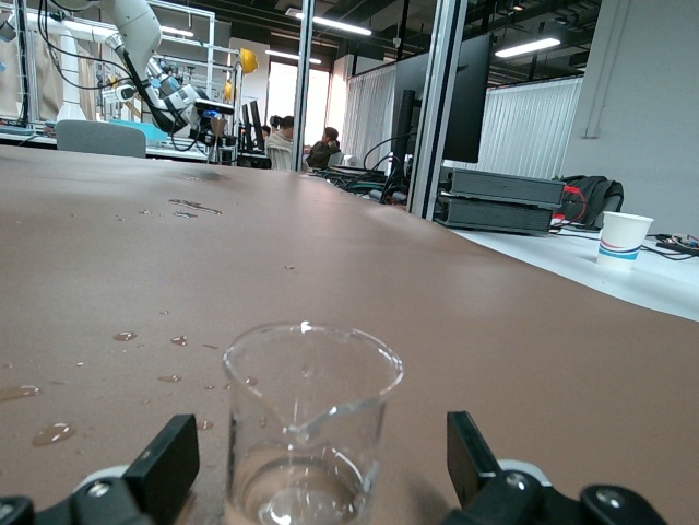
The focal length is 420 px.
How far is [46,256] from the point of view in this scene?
1.200 ft

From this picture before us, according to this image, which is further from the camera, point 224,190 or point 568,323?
point 224,190

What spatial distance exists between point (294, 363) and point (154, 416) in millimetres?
67

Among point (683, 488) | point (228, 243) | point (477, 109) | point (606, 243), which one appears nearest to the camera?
point (683, 488)

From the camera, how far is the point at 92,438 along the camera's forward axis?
0.163m

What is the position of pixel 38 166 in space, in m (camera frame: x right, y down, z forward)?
(-0.734, -0.228, 0.981)

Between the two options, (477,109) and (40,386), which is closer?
(40,386)

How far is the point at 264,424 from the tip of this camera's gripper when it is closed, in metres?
0.025

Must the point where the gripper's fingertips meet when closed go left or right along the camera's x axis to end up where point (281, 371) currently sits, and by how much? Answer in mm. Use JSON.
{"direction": "left", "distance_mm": 24}

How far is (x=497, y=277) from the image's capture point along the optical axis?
477mm

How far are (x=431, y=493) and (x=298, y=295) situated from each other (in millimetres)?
212

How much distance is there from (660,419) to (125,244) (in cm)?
45.9

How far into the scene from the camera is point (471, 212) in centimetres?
88.6

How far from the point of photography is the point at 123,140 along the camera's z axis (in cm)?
241.7

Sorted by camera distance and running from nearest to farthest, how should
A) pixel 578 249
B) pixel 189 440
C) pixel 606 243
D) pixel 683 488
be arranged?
pixel 189 440, pixel 683 488, pixel 606 243, pixel 578 249

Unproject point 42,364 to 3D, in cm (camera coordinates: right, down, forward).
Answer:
(-15.3, 5.0, 20.7)

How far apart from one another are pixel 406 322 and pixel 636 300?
1.095ft

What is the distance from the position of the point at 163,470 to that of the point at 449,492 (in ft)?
0.335

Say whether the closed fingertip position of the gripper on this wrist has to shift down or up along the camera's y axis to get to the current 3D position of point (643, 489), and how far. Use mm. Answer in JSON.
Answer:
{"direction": "down", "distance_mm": 33}

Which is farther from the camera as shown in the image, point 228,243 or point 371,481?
point 228,243

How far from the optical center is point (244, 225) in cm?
59.5

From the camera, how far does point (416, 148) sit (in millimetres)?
793

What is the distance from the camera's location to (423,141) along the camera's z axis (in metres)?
0.773

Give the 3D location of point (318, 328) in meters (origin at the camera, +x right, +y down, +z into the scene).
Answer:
(-0.023, 0.043, 0.286)

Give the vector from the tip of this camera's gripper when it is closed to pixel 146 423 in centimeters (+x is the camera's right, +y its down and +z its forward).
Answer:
(-7.5, 0.7, 1.1)

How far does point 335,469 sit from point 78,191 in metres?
0.737

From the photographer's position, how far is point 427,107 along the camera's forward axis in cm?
76.3
